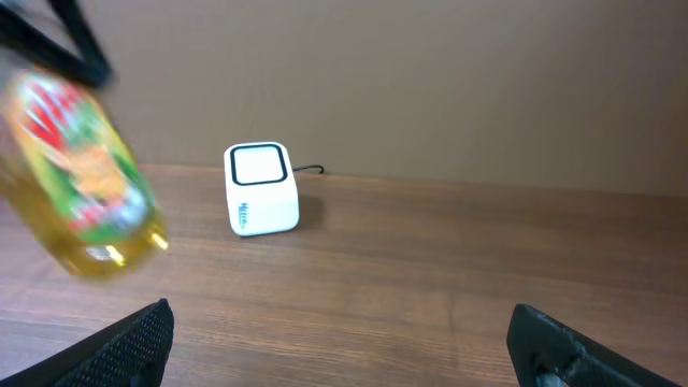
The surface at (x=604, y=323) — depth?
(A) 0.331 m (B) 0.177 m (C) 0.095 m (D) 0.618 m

A

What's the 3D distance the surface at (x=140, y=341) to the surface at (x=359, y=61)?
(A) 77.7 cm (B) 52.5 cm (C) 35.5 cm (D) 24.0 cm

B

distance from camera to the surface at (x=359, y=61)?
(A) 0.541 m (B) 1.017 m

A

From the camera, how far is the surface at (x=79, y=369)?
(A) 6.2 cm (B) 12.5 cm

A

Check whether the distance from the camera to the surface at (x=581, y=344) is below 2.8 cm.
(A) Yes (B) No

B

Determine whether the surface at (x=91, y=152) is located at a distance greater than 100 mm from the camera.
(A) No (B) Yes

B

